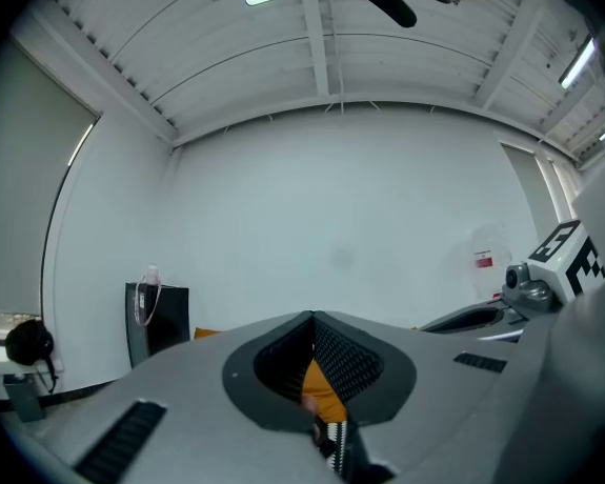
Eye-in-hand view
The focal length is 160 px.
distant one of the point at [187, 192], the point at [283, 185]:
The point at [187, 192]
the point at [198, 169] vs the point at [307, 277] depth delta:
0.446 meters
camera depth of the point at [411, 203]:
0.980 meters
sensor-to-point at [346, 210] distance:
1.060 meters
lens-to-point at [418, 246] distance:
0.913 meters
